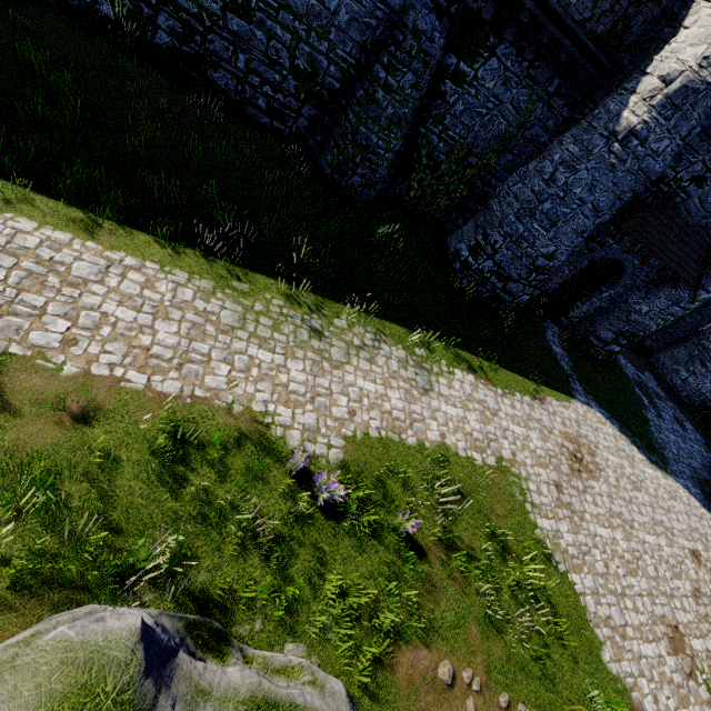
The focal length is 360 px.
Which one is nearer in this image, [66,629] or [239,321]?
[66,629]

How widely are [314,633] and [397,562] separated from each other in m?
2.00

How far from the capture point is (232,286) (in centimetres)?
857

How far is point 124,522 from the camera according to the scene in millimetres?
5070

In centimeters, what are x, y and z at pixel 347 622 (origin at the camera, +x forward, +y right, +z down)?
(595, -14, 447)

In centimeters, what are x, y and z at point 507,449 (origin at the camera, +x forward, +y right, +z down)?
(1058, 451, 279)

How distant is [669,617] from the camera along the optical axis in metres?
10.4

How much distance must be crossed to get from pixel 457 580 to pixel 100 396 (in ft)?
25.2

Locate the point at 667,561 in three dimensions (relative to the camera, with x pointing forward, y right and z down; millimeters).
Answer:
(11859, 10395, 6875)

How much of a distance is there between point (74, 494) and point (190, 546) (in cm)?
174

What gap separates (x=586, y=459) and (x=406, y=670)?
9952 mm

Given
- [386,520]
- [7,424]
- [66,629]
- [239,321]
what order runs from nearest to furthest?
[66,629] < [7,424] < [386,520] < [239,321]

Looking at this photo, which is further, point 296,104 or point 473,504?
point 296,104

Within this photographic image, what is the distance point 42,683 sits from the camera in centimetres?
298

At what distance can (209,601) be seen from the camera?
5156 millimetres

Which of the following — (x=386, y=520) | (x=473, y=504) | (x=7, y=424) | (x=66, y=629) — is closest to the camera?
(x=66, y=629)

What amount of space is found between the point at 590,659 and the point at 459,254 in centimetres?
1379

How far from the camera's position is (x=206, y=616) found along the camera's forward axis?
199 inches

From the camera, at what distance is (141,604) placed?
15.4ft

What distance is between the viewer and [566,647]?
7969mm

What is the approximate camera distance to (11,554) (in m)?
4.21

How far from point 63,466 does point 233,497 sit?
245cm
